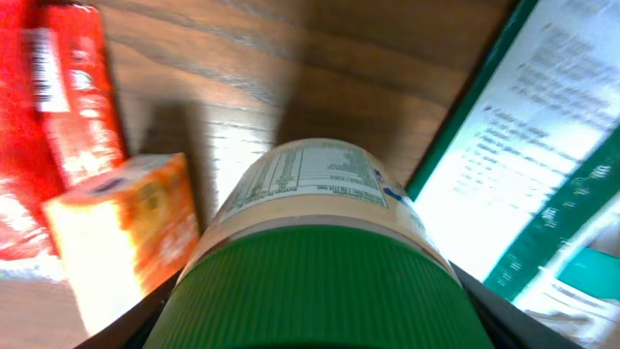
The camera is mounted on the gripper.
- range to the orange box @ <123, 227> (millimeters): 106
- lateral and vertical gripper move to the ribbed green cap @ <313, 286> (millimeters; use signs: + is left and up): (-2, +31)
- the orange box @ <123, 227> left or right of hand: left
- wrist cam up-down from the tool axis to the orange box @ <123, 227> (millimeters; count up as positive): +10
